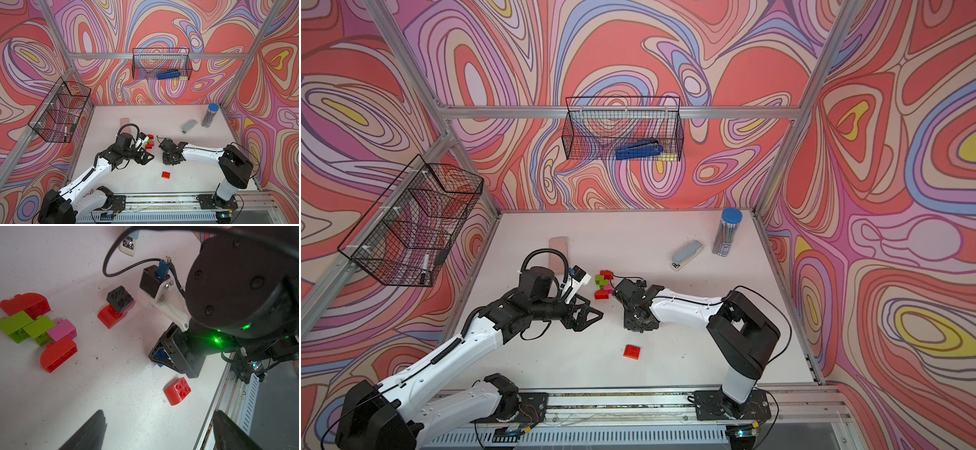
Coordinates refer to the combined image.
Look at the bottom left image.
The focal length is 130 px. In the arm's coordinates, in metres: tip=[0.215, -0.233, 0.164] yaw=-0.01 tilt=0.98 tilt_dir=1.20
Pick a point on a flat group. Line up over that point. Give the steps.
Flat group: pixel (37, 326)
Spot straight below the gripper: (115, 411)
Offset right in the picture ≈ -0.123 m
Offset up in the picture ≈ 0.101 m
Picture right, in the arm's axes = (cos(yaw), sin(yaw)) = (cos(-0.01), sin(-0.01)) = (1.000, -0.010)
Picture up, in the arm's axes = (-sin(yaw), cos(yaw)) = (0.010, 1.000)
Move = offset right · picture right + offset up · picture up = -0.123 · (1.000, -0.010) + 0.101 · (0.010, 1.000) = (-0.122, 0.102) m
Goal = tip + move = (0.215, -0.233) + (-0.122, 0.102) = (0.093, -0.131) m
Distance to move = √((-0.122)² + 0.102²) = 0.159 m
Lined up already (within 0.02 m)? 0.159 ≥ 0.02, so no
